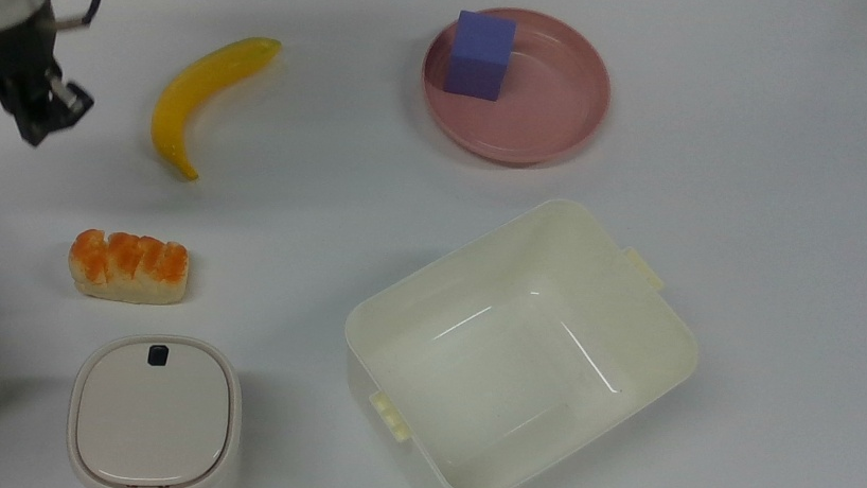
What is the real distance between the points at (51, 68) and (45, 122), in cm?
5.5
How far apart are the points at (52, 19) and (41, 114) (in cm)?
9.7
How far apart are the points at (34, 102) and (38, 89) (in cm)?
4.4
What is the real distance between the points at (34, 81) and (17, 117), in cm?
8.4
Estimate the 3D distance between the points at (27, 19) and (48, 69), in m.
0.046
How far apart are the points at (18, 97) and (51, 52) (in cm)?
5.3
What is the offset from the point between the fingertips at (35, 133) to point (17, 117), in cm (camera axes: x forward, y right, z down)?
-3.5, -0.4, -0.6
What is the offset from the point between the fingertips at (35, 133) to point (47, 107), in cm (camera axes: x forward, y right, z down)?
-5.3, 2.4, -1.0
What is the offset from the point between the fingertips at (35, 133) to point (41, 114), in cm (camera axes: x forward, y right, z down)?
-5.5, 2.1, -0.5
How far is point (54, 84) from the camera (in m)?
0.674
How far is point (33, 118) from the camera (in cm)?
73.1
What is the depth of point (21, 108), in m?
0.703
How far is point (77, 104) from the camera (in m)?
0.684
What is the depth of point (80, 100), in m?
0.685
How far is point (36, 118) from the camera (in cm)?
72.8
